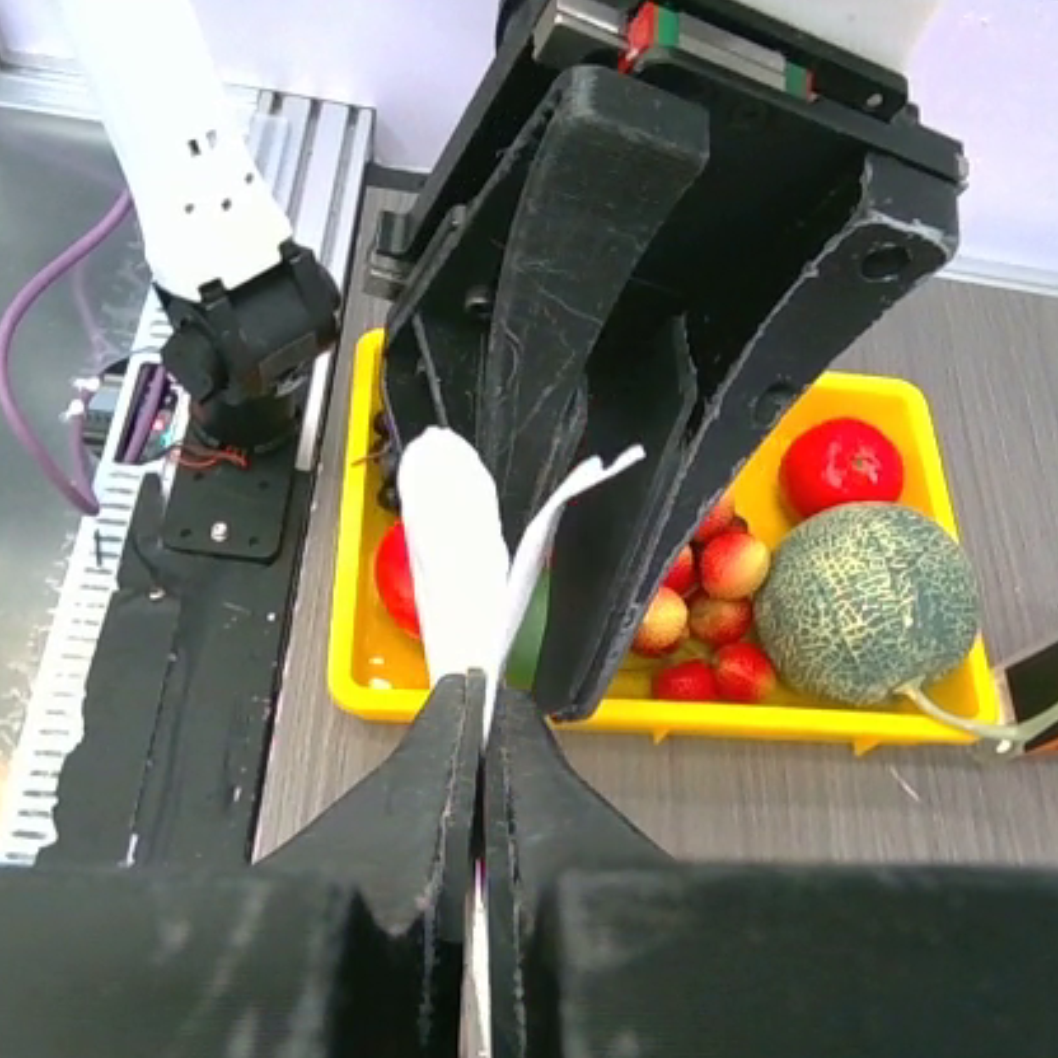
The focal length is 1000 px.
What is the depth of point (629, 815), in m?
0.561
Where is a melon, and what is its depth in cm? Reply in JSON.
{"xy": [865, 601], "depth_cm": 51.3}
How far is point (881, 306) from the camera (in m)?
0.168
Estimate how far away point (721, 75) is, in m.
0.146
